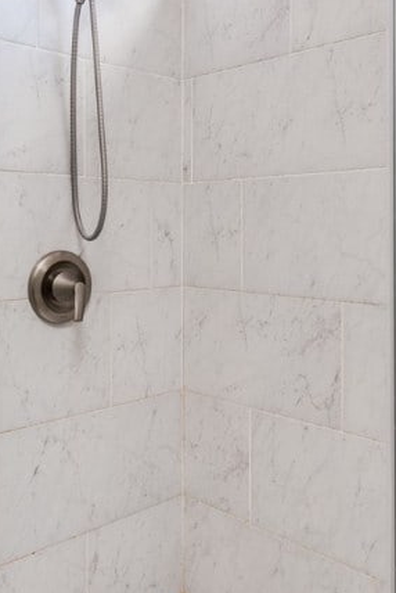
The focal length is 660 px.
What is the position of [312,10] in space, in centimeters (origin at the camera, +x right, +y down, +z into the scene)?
(23, -58, 128)

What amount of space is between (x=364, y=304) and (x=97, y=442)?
64 centimetres

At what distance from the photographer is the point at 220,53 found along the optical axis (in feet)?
4.83

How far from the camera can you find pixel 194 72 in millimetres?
1541

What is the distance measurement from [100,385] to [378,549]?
2.04 feet

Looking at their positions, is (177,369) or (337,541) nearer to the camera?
(337,541)

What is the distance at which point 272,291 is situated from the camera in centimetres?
143

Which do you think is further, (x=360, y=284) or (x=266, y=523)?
(x=266, y=523)

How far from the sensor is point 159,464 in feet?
5.28

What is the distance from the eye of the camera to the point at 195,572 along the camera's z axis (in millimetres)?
1663

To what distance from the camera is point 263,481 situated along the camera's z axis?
149 cm

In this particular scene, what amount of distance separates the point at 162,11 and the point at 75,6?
0.31m

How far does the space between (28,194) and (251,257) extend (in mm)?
500

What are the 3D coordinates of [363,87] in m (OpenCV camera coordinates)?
(0.31, -0.39, 1.22)

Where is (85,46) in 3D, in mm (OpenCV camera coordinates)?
(-240, -531, 1343)

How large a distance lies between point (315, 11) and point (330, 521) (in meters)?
1.01

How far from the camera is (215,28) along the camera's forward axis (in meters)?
1.48

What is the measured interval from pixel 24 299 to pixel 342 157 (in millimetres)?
678

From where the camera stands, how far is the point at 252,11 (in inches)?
54.9

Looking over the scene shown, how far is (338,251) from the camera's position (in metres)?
1.30
